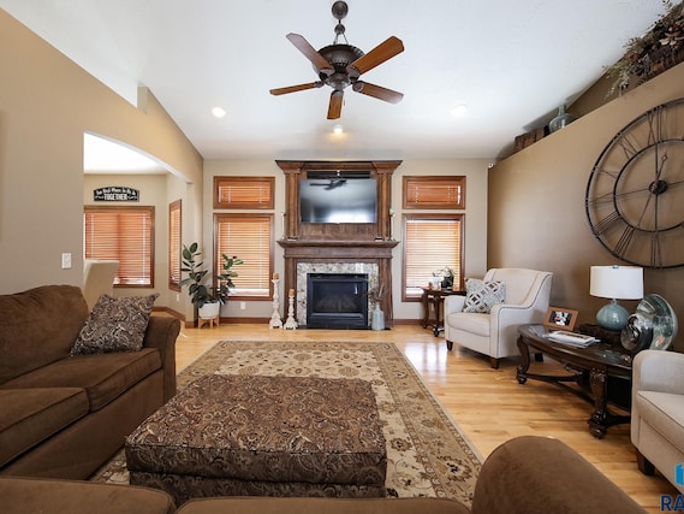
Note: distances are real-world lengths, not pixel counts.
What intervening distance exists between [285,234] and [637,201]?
4.16 metres

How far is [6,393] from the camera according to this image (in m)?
1.46

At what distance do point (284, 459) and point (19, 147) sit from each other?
9.24 ft

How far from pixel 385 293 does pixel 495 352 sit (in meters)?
2.03

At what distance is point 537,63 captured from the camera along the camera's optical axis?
3.24m

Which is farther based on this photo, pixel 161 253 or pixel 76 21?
pixel 161 253

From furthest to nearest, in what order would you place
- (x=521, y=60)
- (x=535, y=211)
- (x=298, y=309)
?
1. (x=298, y=309)
2. (x=535, y=211)
3. (x=521, y=60)

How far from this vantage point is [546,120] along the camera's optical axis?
13.7 feet

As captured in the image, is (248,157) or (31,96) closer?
(31,96)

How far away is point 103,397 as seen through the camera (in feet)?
5.43

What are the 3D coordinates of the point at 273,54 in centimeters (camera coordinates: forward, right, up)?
(313, -71, 207)

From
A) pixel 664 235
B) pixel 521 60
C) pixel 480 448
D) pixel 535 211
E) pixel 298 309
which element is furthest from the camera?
pixel 298 309

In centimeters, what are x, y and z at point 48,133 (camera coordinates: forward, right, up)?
(234, -233, 98)

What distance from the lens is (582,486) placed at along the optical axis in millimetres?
715

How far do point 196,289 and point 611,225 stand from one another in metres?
5.09

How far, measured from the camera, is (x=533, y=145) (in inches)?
160

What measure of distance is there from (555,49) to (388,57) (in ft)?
6.64

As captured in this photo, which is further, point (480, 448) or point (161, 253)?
point (161, 253)

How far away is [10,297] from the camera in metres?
1.85

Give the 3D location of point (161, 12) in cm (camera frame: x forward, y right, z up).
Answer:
(264, -159, 214)

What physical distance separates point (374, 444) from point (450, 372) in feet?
7.14

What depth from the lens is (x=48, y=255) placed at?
239 cm

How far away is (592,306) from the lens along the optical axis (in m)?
3.18
